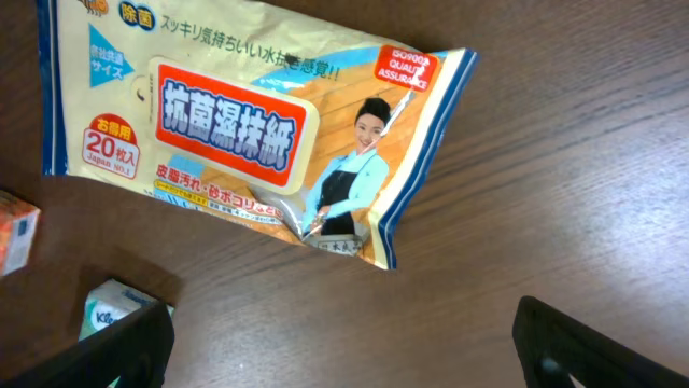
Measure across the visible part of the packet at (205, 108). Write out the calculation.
Actual size ≈ 22.8 cm
Endpoints: (41, 71), (431, 160)
Apparent size = √((431 − 41)² + (160 − 71)²) = 400 px
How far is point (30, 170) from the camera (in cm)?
24.0
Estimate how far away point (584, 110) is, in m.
0.193
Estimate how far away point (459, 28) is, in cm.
18.7
